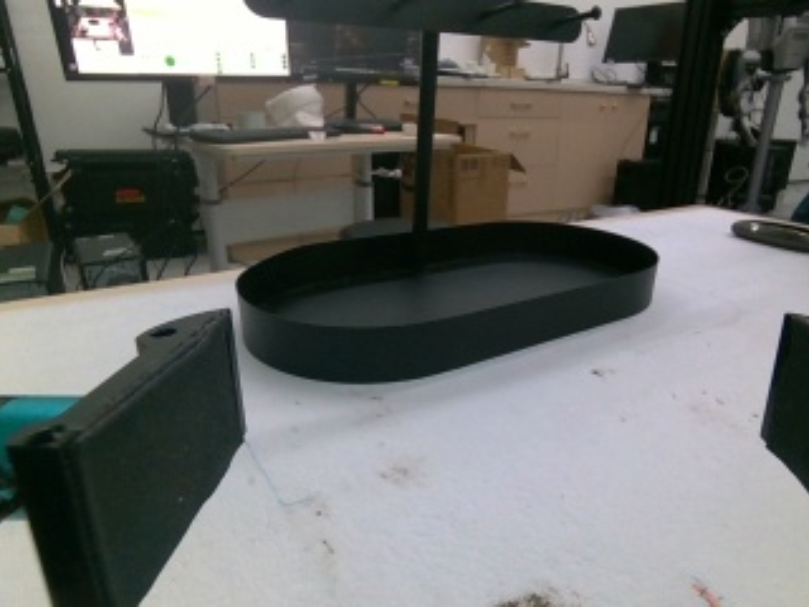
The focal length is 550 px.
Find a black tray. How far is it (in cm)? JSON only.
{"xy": [385, 309], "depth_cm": 36.3}
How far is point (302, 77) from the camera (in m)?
1.78
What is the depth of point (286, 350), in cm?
27.4
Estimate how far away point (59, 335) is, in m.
0.32
